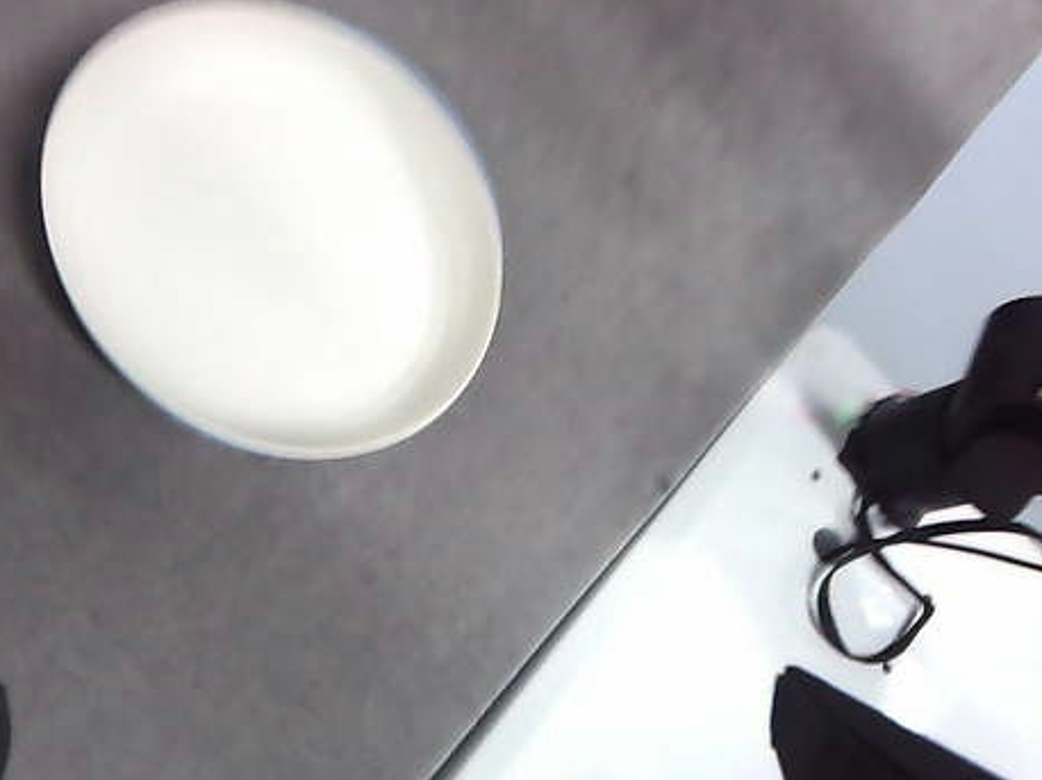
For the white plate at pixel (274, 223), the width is 20.6 cm.
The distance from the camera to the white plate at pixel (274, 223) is 46.2 cm.
